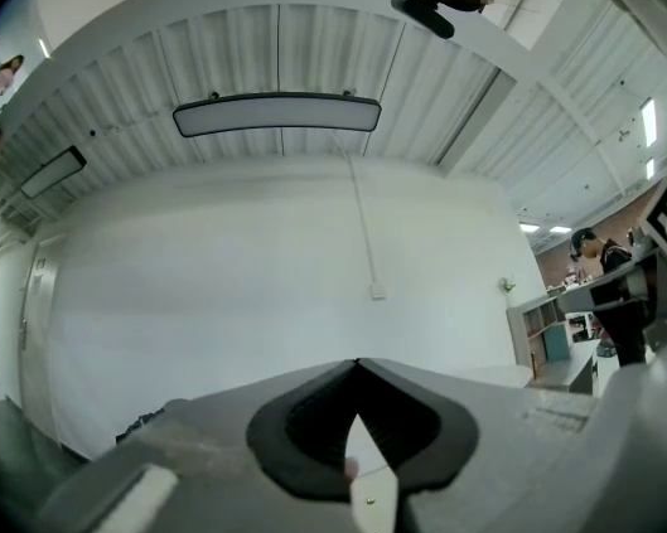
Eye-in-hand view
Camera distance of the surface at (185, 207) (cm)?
120 centimeters
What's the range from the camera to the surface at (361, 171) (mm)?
1484 millimeters
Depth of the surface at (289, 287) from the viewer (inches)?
43 inches
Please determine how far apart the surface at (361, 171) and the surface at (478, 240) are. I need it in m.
1.20 meters
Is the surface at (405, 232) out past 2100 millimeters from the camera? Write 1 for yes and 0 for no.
0
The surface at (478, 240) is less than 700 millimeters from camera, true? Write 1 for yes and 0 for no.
0
